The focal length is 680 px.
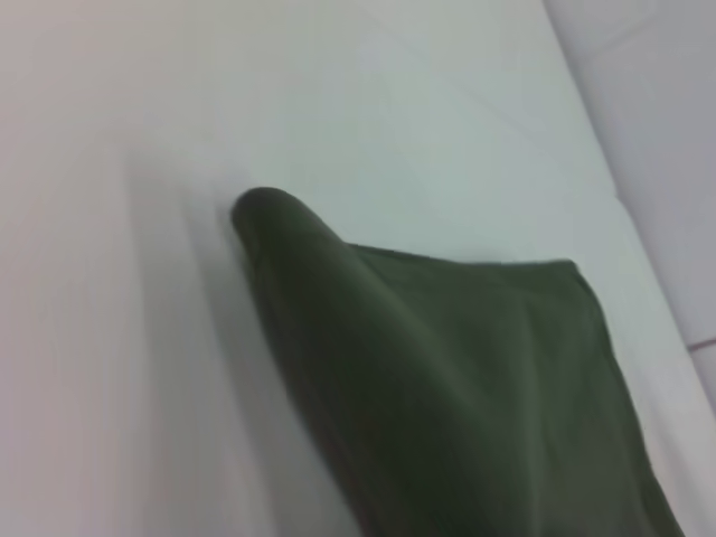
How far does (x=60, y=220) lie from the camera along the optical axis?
18.9 centimetres

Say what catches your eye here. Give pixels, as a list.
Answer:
- shirt (448, 380)

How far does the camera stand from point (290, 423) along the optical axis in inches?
8.97

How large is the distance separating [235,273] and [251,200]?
2.9 cm

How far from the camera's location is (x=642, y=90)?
837 millimetres

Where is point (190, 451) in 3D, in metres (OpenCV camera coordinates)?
(-0.045, 0.050, 0.192)

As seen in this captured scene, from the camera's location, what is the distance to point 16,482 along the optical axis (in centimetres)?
15.3

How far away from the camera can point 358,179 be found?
1.085 ft

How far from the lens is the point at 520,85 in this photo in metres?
0.66

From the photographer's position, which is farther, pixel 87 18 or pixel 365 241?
pixel 365 241

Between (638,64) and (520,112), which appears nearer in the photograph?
(520,112)

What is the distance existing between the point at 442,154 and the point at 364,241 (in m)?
0.14

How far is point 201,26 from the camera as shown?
27.8 centimetres

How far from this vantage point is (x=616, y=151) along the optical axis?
847mm

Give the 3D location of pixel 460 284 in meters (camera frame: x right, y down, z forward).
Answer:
(0.057, 0.006, 0.352)

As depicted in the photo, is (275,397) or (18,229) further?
(275,397)

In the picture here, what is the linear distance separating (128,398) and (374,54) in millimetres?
288

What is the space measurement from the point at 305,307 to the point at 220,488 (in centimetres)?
6.7
